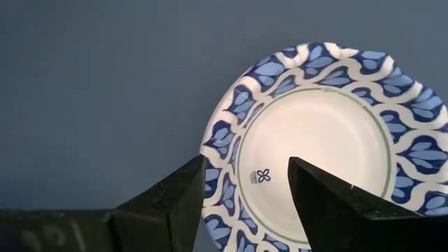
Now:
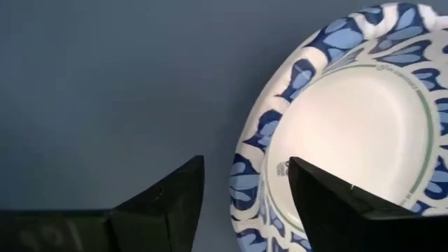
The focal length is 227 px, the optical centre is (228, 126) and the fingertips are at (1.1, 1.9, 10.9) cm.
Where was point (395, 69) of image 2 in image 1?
[337, 90]
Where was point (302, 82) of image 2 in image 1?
[242, 100]
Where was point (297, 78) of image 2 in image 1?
[237, 97]
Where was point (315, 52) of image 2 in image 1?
[249, 79]
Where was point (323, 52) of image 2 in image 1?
[255, 78]
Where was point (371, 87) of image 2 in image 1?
[322, 106]
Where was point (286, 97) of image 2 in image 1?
[231, 111]
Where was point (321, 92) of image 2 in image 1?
[279, 113]
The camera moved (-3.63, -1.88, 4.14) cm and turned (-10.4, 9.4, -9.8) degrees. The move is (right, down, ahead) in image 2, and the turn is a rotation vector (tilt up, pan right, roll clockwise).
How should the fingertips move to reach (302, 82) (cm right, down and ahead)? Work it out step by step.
Match in image 1: (242, 100)
Lens distortion: small
Corrected for the turn = (242, 100) rotated by (10.4, -9.4, 9.8) degrees = (213, 57)
Disparity in x = 213 − 302 = -89 px
Pixels from centre = 213 − 228 = -15 px
Depth = (focal length × move right − pixels from centre × move ahead) / disparity = (227 × (-3.63) − (-15) × 4.14) / (-89) = (-824.01 − (-62.1)) / (-89) = -761.91 / (-89) = 8.6 cm
Right of the camera = (x − centre x) × depth / focal length = (302 − 228) × 8.6 / 227 = 2.8 cm
Down from the camera = (y − centre y) × depth / focal length = (82 − 126) × 8.6 / 227 = -1.7 cm
From the fingertips = (right, down, depth) − fingertips = (2.8, -1.7, 8.6) − (1.1, 1.9, 10.9) = (1.7, -3.6, -2.3) cm
Between the fingers? no
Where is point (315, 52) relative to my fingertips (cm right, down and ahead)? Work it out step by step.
Match in image 1: (249, 79)
Lens distortion: small
Corrected for the turn = (249, 79) rotated by (10.4, -9.4, 9.8) degrees = (224, 36)
Disparity in x = 224 − 315 = -91 px
Pixels from centre = 224 − 228 = -4 px
Depth = (focal length × move right − pixels from centre × move ahead) / disparity = (227 × (-3.63) − (-4) × 4.14) / (-91) = (-824.01 − (-16.56)) / (-91) = -807.45 / (-91) = 8.9 cm
Right of the camera = (x − centre x) × depth / focal length = (315 − 228) × 8.9 / 227 = 3.4 cm
Down from the camera = (y − centre y) × depth / focal length = (52 − 126) × 8.9 / 227 = -2.9 cm
From the fingertips = (right, down, depth) − fingertips = (3.4, -2.9, 8.9) − (1.1, 1.9, 10.9) = (2.3, -4.8, -2.0) cm
Between the fingers? no
